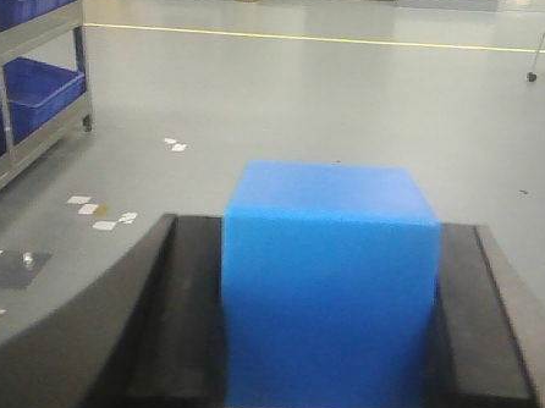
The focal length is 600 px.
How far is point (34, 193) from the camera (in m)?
2.08
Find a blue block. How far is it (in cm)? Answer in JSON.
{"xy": [330, 244], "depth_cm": 9.1}
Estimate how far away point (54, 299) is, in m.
1.58
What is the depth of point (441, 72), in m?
3.55
